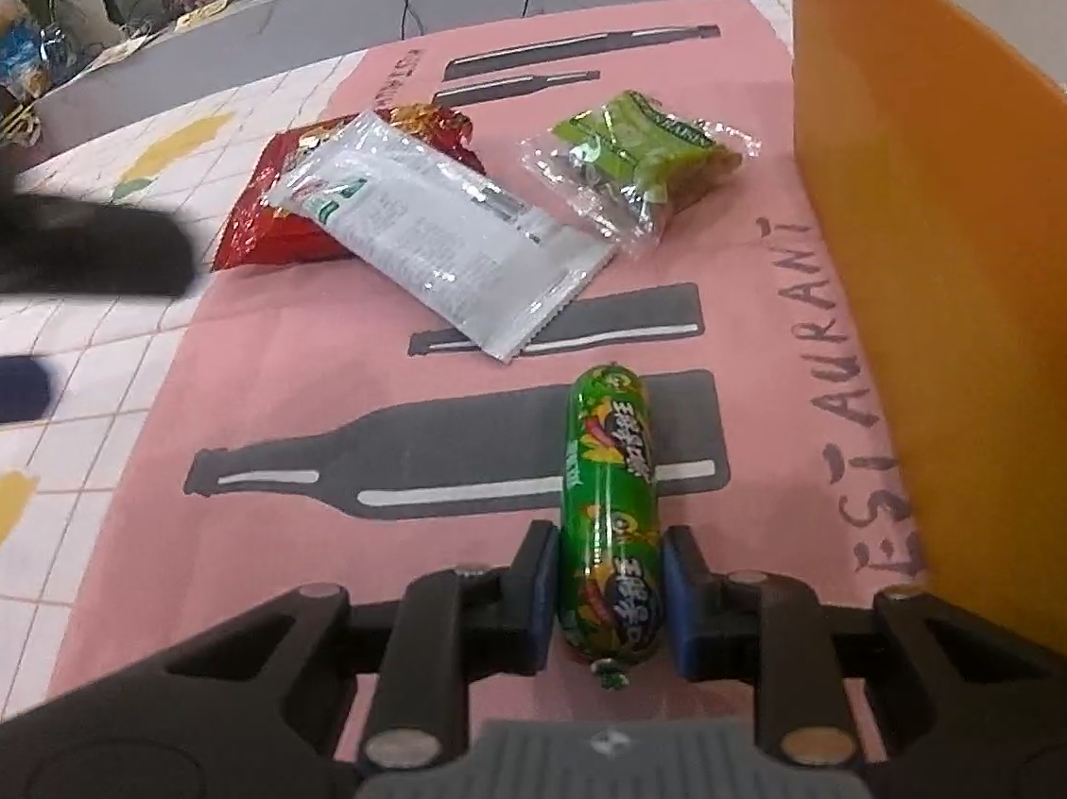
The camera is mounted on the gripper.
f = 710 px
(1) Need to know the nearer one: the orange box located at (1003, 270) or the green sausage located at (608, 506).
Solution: The closer one is the orange box.
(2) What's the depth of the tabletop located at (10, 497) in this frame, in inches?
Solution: 8.1 in or so.
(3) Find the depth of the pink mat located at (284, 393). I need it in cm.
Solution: That's 22.4 cm.
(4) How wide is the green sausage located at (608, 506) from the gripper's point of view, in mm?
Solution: About 19 mm across.
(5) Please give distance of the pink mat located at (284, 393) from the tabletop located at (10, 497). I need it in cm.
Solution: It comes to 14.1 cm.
